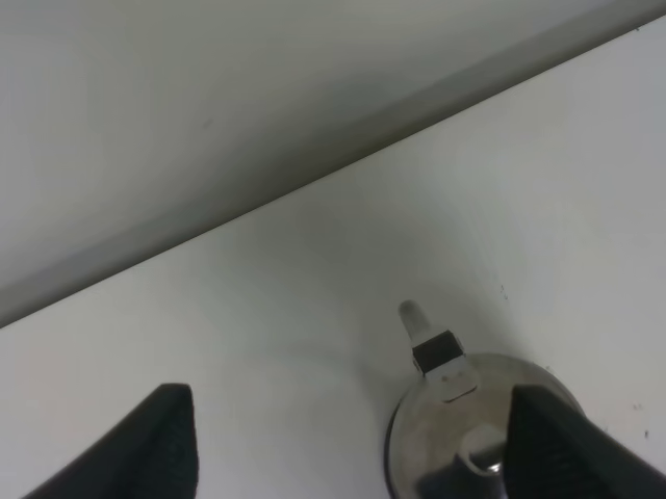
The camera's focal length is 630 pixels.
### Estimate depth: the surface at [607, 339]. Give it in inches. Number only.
13

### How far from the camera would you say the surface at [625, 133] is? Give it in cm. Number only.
36

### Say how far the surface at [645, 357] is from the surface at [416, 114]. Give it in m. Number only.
0.23

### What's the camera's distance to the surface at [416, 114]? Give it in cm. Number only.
46

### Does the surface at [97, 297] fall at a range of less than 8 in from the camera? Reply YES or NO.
NO.

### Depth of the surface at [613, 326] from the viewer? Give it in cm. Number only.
32

